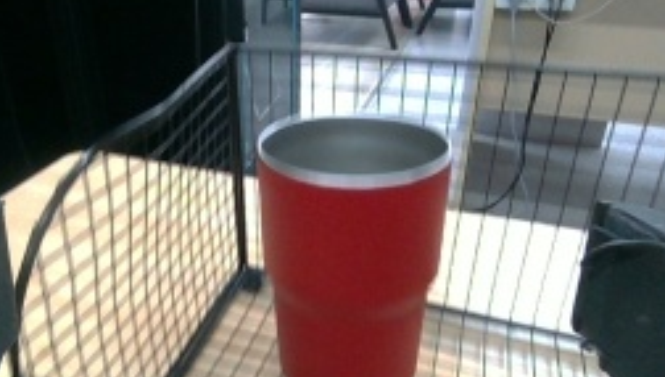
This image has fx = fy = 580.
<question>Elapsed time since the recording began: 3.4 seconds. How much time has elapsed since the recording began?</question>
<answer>The elapsed time since the recording began is 3.4 seconds.</answer>
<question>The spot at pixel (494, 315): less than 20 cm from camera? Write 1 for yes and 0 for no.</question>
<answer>0</answer>
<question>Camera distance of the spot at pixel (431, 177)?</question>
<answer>About 23.2 cm</answer>
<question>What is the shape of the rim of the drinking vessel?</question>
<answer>The rim of the drinking vessel is circular.</answer>
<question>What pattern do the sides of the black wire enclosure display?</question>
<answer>A grid of thin wires</answer>
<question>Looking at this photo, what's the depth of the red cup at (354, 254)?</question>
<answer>About 23.4 cm</answer>
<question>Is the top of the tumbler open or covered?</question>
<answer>The top of the tumbler is open.</answer>
